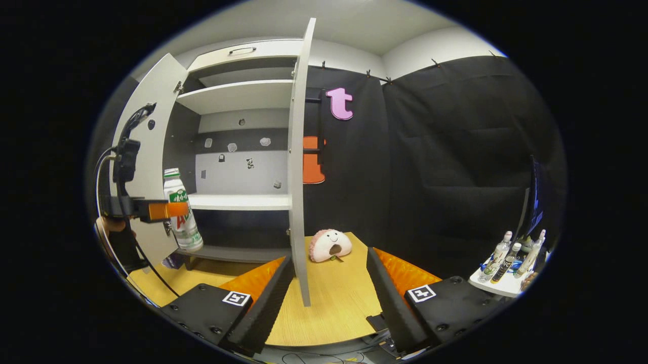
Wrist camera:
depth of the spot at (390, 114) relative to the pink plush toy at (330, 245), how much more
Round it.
Around 35 centimeters deeper.
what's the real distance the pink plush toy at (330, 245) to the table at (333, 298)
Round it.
About 29 centimeters, straight-line.
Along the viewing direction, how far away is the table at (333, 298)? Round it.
Roughly 44 centimeters.
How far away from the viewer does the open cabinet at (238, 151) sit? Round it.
Looks like 66 centimeters.
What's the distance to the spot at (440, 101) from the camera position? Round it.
It's 68 centimeters away.
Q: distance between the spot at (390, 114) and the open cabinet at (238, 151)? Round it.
My estimate is 106 centimeters.
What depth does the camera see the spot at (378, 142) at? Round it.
102 centimeters, roughly.
